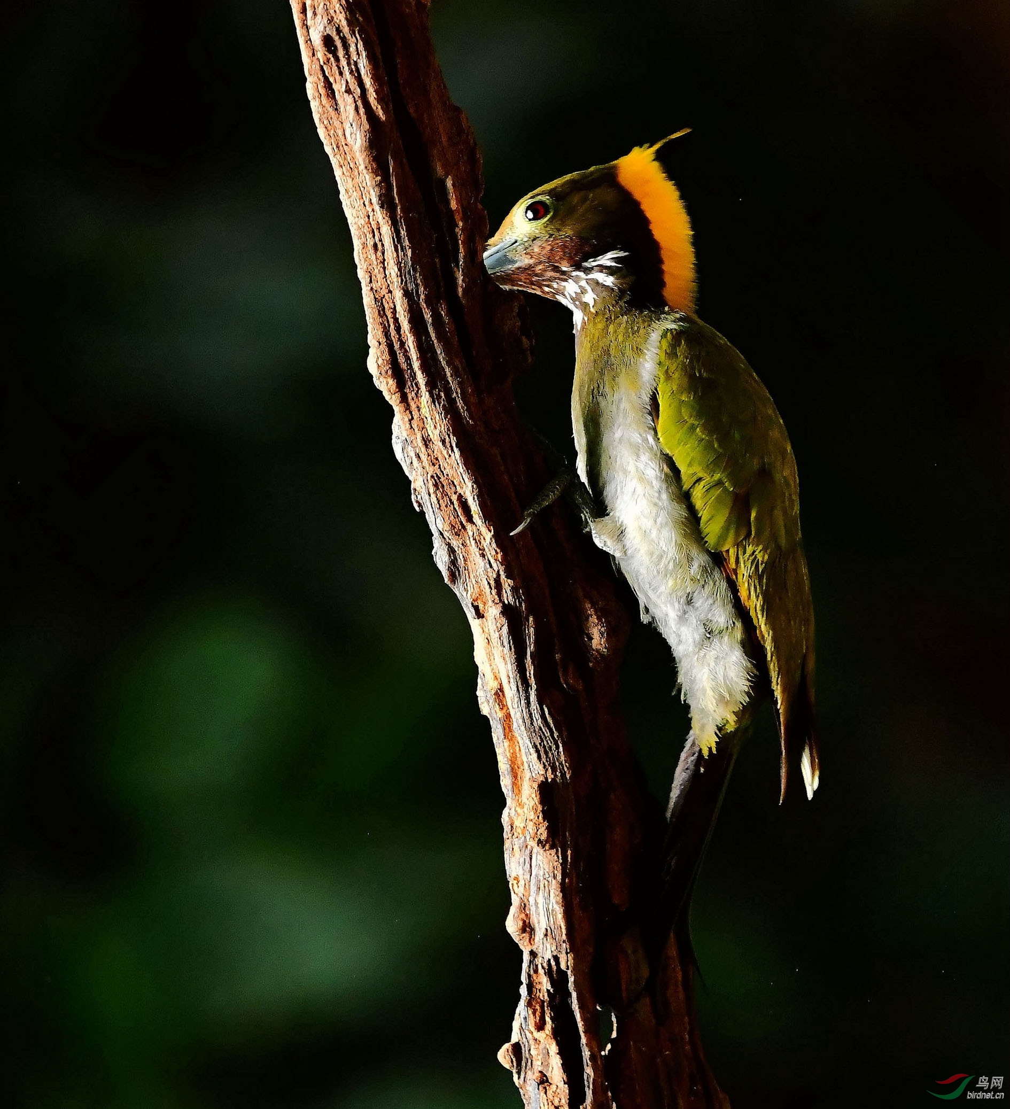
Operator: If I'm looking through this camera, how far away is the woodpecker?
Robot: 0.517 m.
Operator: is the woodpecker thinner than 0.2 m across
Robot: Yes.
